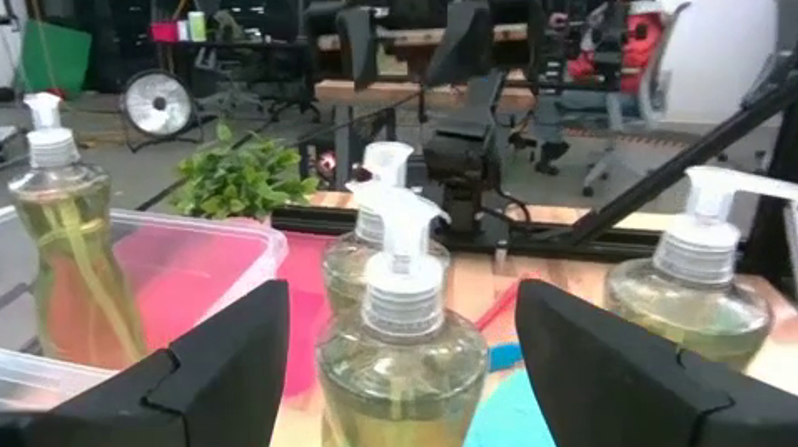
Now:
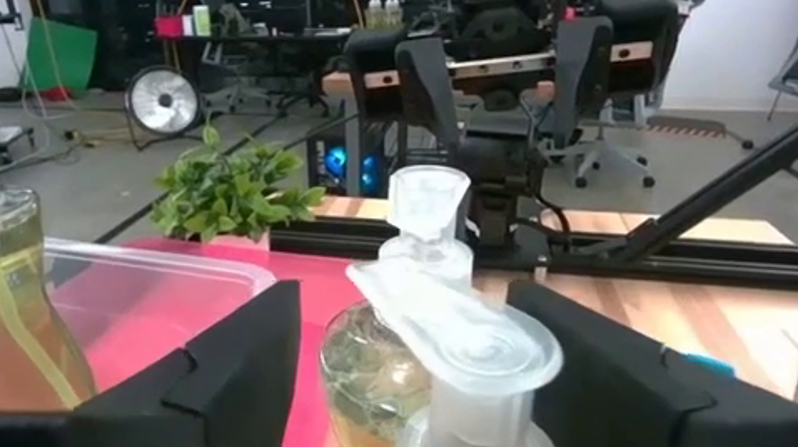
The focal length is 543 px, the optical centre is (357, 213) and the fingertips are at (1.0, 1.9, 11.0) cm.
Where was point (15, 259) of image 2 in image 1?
[90, 217]
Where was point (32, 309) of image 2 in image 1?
[100, 258]
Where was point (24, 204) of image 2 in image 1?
[98, 176]
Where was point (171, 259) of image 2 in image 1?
[202, 222]
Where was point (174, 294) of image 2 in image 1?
[205, 250]
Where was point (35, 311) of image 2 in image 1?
[102, 259]
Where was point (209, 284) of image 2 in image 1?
[234, 241]
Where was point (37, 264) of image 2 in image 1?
[104, 223]
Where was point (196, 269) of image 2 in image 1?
[223, 230]
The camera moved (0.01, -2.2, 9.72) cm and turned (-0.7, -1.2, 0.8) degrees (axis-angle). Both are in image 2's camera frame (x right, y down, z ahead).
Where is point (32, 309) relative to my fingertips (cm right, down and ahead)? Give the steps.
In image 1: (100, 258)
Lens distortion: small
With the camera's turn undone = (100, 258) rotated by (0.7, 1.2, -0.8) degrees = (115, 254)
Parallax in x = 115 - 32 = 83 px
Pixels from centre = 115 - 357 = -242 px
Depth = (focal length * move right - pixels from centre * move ahead) / parallax = (543 * 0.01 - (-242) * 9.72) / 83 = (5.43 - (-2352.24)) / 83 = 2357.67 / 83 = 28.4 cm
Right of the camera ~ -17.2 cm
Down from the camera ~ 5.1 cm
From the fingertips = (right, down, depth) - fingertips = (-17.2, 5.1, 28.4) - (1.0, 1.9, 11.0) = (-18.2, 3.2, 17.4) cm
Is that point where the fingertips would close? no
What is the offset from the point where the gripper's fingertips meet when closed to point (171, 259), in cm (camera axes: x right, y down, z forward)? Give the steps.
In image 1: (202, 222)
Lens distortion: small
With the camera's turn undone = (202, 222) rotated by (0.7, 1.2, -0.8) degrees = (214, 217)
Parallax in x = 214 - 171 = 43 px
Pixels from centre = 214 - 357 = -143 px
Depth = (focal length * move right - pixels from centre * move ahead) / parallax = (543 * 0.01 - (-143) * 9.72) / 43 = (5.43 - (-1389.96)) / 43 = 1395.39 / 43 = 32.5 cm
Right of the camera = (x - centre x) * depth / focal length = (171 - 357) * 32.5 / 543 = -11.1 cm
Down from the camera = (y - centre y) * depth / focal length = (259 - 213) * 32.5 / 543 = 2.8 cm
From the fingertips = (right, down, depth) - fingertips = (-11.1, 2.8, 32.5) - (1.0, 1.9, 11.0) = (-12.1, 0.9, 21.5) cm
Is that point where the fingertips would close? no
